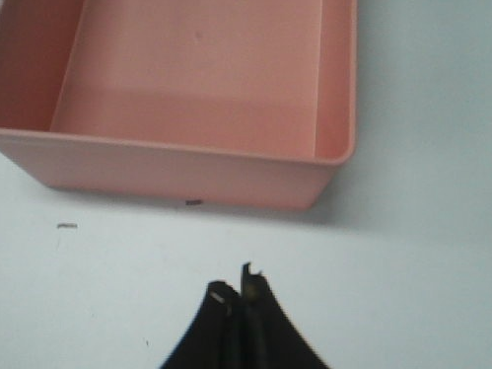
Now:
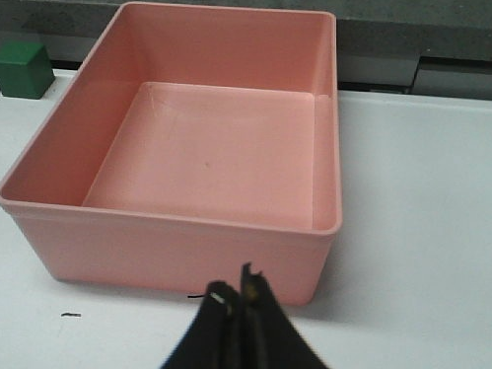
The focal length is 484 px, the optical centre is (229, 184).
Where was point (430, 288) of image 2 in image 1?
[437, 186]
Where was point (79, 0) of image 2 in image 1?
out of view
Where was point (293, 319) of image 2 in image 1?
[295, 224]
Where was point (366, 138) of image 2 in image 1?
out of view
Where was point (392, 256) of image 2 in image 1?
[401, 150]
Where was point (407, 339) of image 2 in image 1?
[408, 242]
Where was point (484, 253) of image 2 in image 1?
out of view
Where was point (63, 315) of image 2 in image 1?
[59, 226]
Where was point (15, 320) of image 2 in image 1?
[9, 231]
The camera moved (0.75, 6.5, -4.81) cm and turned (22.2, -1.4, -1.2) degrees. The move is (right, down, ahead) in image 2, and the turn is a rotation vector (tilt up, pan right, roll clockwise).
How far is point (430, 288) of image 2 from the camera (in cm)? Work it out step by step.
Match in image 1: (437, 186)
Lens distortion: small
Corrected for the turn = (437, 186) rotated by (-22.2, 1.4, 1.2) degrees = (467, 390)
Parallax in y = 390 - 288 = 102 px
Pixels from centre = 390 - 184 = 206 px
Depth = (focal length * move down - pixels from centre * move ahead) / parallax = (484 * 6.5 - 206 * (-4.81)) / 102 = (3146 - (-990.86)) / 102 = 4136.86 / 102 = 40.6 cm
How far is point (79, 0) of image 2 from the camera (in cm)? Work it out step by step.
Match in image 1: out of view, so can't triangulate
Depth: about 57.3 cm
